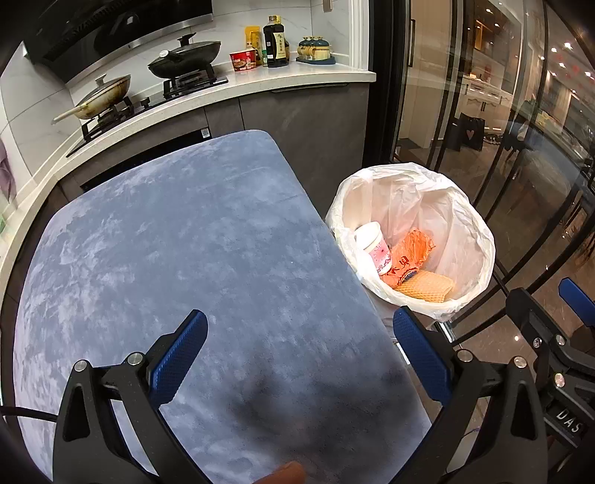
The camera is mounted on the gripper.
camera-to-point at (210,416) distance (cm): 14.8
the point at (453,109) camera range (cm): 48.3
extra camera distance the point at (127,97) compared to the point at (306,215) (cm): 41.6
depth of the point at (224,100) (cm): 62.0
spatial distance the point at (410,350) to the point at (287,48) (cm): 119.9
sensor-to-point at (410,350) distance (cm): 8.6
viewer distance to the point at (287,48) (cm): 79.8
